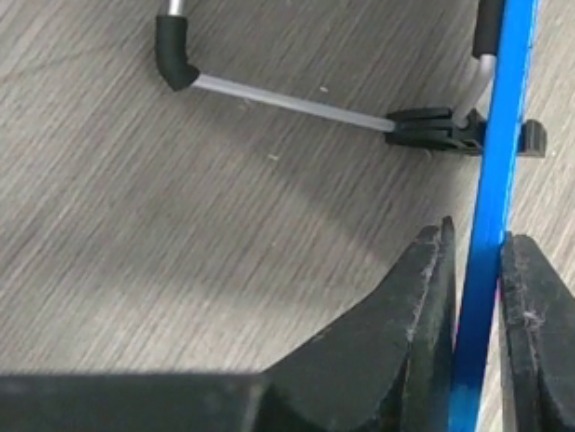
Input: What distance separates the spot at pixel (222, 326) from the camera?
(A) 12.4 inches
(B) 7.9 inches
(C) 5.1 inches
Output: A
Input: What distance separates the spot at pixel (376, 347) from the camera?
(A) 10.7 inches
(B) 2.0 inches
(C) 3.5 inches
(D) 6.2 inches
Output: C
Input: What distance separates the spot at pixel (347, 51) from the camera?
(A) 9.1 inches
(B) 6.3 inches
(C) 13.0 inches
Output: C
Input: What distance separates the spot at pixel (86, 259) from the camera?
(A) 36.3 inches
(B) 11.6 inches
(C) 20.5 inches
(D) 64.1 inches
Output: B
Input: What distance separates the spot at pixel (322, 189) from the camera?
(A) 5.8 inches
(B) 8.6 inches
(C) 12.9 inches
(D) 19.4 inches
Output: C
Input: What distance separates the spot at pixel (129, 319) from the camera?
(A) 11.9 inches
(B) 18.6 inches
Output: A
Input: Quick one: depth of the spot at pixel (317, 298)?
(A) 13.0 inches
(B) 6.4 inches
Output: A
